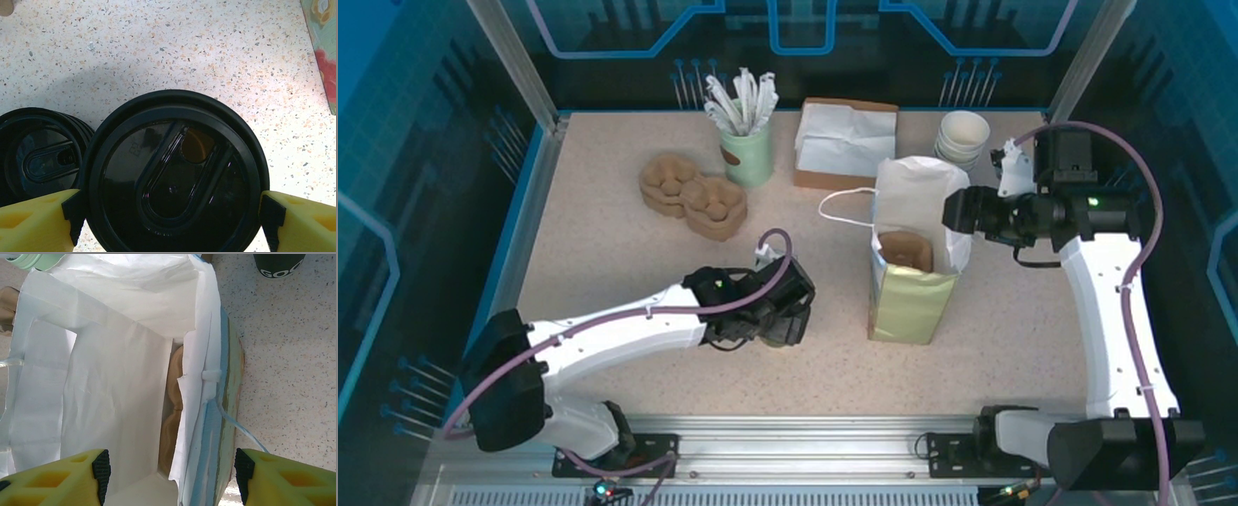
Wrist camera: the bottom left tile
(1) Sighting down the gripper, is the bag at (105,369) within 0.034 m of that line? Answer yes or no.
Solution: No.
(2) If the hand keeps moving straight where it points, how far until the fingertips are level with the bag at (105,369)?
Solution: The bag at (105,369): 5.4 in.
